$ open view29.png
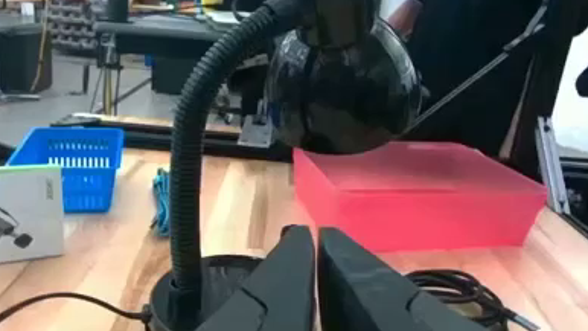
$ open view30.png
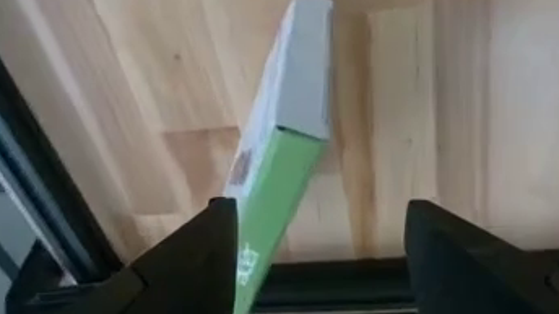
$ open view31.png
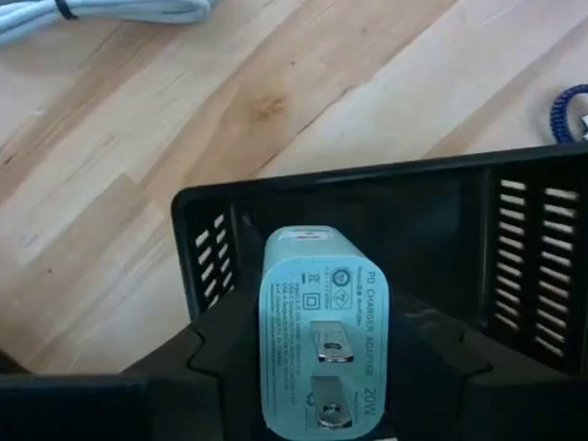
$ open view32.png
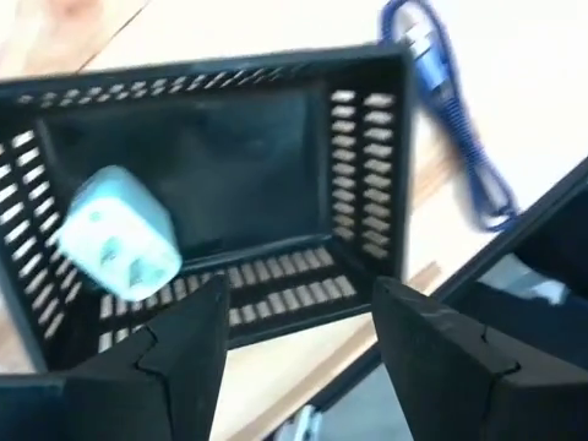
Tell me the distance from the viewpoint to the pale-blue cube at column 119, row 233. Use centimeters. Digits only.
13.2
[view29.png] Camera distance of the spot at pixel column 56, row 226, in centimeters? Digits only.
44.6
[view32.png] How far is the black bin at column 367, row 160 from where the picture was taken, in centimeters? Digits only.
17.1
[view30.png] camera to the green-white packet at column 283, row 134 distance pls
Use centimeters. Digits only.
13.0
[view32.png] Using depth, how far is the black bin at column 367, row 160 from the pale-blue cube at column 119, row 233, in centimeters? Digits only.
10.4
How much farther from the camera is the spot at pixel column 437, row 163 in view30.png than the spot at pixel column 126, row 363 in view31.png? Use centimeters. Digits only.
4.2
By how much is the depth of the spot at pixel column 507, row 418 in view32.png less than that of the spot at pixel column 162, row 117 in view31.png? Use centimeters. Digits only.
11.3
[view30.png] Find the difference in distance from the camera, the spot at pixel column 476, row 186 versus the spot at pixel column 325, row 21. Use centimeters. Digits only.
6.5
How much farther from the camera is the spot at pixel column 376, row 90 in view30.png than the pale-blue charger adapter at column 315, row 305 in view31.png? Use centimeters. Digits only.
13.5
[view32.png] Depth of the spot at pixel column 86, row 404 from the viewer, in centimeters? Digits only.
3.6
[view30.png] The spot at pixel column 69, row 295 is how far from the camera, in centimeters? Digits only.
29.8
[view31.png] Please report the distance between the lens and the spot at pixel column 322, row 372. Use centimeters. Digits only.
8.4
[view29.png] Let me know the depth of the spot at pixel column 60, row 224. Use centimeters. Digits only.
44.7
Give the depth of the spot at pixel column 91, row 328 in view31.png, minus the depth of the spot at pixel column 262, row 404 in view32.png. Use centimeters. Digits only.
-6.8
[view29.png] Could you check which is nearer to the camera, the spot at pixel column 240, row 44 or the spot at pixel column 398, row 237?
spot at pixel column 240, row 44
